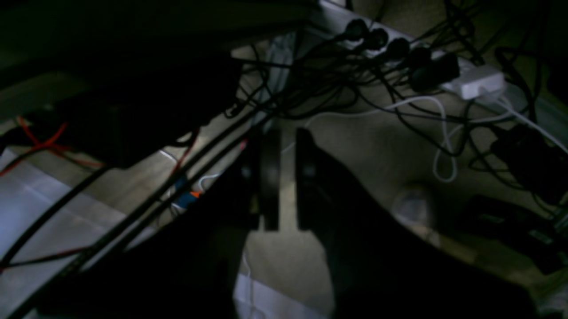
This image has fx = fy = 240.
The spot at 394,126 — depth in cm?
56.4
How far back from the lens is the spot at 374,154 in cm?
60.7
Next, the distance between the spot at 368,161 and the spot at 415,118. I need it in cm.
14.4
Say how far the spot at 374,154 is from the spot at 461,187. I need it in cm.
23.1
